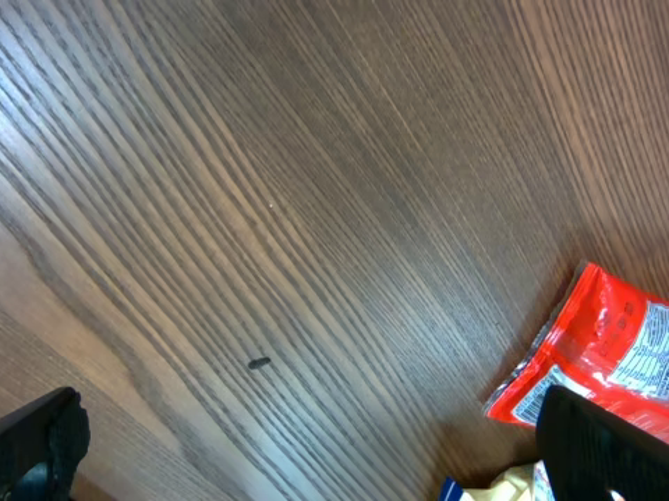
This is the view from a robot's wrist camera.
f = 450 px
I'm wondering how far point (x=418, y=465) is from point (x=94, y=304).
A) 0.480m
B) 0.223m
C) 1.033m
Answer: B
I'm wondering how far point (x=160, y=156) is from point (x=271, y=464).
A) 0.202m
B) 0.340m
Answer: A
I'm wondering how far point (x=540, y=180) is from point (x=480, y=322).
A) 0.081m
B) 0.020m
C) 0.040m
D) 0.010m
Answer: A
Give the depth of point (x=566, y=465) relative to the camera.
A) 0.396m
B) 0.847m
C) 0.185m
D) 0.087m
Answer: D
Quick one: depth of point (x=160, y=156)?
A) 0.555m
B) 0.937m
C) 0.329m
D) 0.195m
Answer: D
